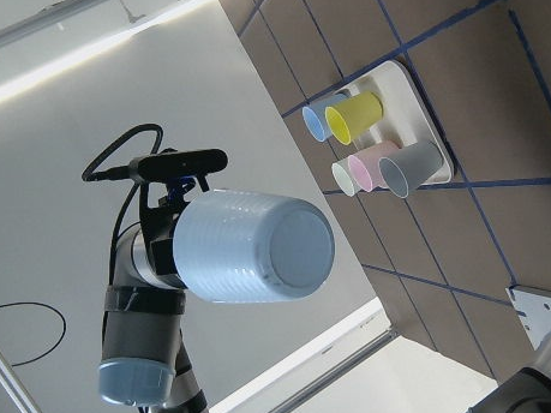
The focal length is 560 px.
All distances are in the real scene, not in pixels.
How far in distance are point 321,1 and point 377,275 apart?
773 millimetres

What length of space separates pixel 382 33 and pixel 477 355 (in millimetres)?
731

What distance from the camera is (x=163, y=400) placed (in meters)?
0.601

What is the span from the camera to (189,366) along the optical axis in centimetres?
72.2

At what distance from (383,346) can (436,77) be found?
1.009 m

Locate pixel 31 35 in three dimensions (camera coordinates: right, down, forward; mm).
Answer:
(-599, -422, 1427)

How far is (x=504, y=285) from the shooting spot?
36.72 inches

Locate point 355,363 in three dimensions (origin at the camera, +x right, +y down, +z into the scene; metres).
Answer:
(0.233, 0.455, 1.601)

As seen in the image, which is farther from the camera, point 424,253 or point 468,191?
point 424,253

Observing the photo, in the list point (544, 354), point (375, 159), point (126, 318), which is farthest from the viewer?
point (375, 159)

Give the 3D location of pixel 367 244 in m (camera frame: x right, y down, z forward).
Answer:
(0.241, 0.099, 1.445)

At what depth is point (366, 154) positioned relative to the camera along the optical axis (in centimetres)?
101.3

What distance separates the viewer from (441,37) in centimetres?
75.0

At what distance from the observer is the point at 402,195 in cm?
92.3

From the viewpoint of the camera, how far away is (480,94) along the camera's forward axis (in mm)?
736

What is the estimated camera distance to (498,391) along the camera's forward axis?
78.2cm

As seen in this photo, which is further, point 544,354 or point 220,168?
point 544,354

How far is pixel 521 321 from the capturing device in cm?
92.8

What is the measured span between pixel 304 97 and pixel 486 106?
2.046 ft

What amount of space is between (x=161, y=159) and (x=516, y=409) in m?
0.553

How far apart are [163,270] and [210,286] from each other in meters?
0.080

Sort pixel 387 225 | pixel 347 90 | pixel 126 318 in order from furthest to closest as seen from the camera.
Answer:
1. pixel 387 225
2. pixel 347 90
3. pixel 126 318

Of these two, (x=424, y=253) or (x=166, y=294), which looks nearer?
(x=166, y=294)
